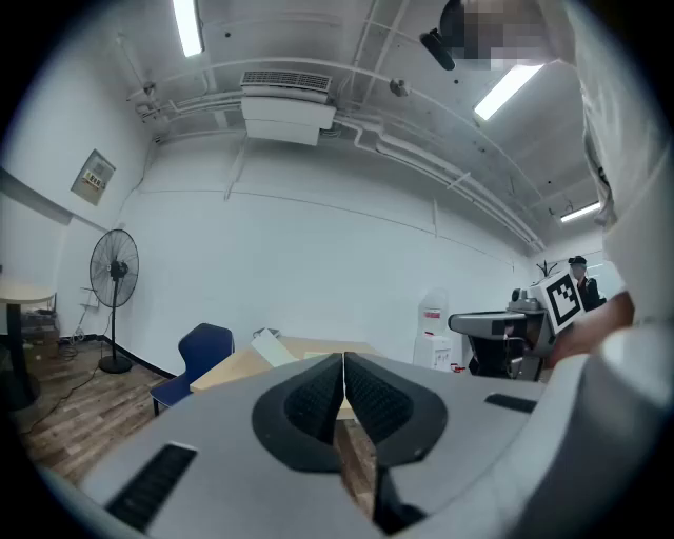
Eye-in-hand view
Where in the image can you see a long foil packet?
No long foil packet in this image.
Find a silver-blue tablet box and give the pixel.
Silver-blue tablet box not visible.
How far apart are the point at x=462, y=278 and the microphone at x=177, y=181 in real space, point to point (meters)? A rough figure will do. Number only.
Not in the image.
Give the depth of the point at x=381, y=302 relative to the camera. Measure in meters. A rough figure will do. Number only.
1.6
